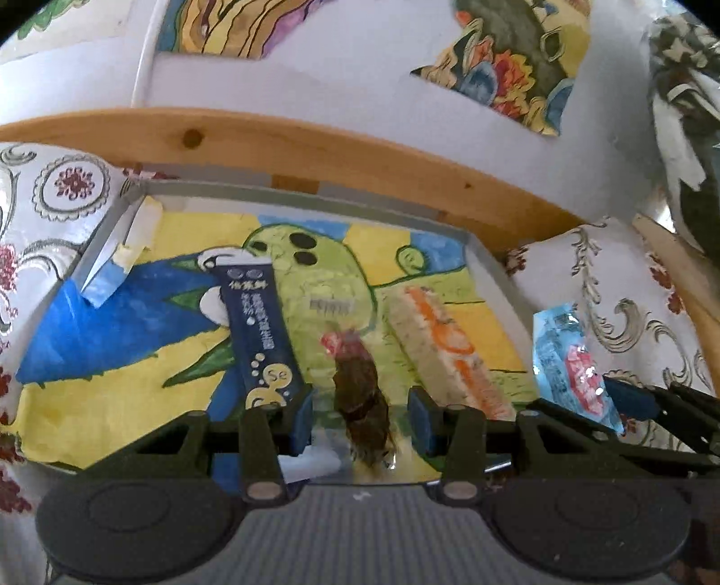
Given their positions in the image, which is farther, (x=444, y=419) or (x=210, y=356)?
(x=210, y=356)

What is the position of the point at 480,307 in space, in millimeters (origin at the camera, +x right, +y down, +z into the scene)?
(114, -4, 310)

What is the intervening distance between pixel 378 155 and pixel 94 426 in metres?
0.31

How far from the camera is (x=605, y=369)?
0.25 metres

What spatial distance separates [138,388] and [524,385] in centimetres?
27.4

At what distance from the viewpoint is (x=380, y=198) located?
32.3 centimetres

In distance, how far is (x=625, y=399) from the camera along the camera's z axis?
0.15 metres

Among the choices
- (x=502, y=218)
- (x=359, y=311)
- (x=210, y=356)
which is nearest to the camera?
(x=210, y=356)

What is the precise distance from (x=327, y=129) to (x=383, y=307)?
6.83 inches

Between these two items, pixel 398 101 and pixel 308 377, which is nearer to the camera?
pixel 308 377

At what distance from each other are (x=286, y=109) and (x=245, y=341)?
10.45 inches

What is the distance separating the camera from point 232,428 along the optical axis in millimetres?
89

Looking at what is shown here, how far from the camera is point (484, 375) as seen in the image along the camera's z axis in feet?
0.66

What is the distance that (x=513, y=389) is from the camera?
24.1cm

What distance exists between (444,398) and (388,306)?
0.09m

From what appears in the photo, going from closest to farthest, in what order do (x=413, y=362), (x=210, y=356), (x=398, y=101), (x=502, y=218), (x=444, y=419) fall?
1. (x=444, y=419)
2. (x=210, y=356)
3. (x=413, y=362)
4. (x=398, y=101)
5. (x=502, y=218)

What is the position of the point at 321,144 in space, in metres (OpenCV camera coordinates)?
(-0.039, -0.156, 0.280)

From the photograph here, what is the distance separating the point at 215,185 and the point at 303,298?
0.14m

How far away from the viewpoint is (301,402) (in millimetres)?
114

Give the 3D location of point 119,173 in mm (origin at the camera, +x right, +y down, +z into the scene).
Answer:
(-215, -123, 216)

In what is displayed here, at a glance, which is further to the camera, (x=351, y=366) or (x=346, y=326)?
(x=346, y=326)

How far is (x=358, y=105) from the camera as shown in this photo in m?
0.32

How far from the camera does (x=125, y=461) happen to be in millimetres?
58
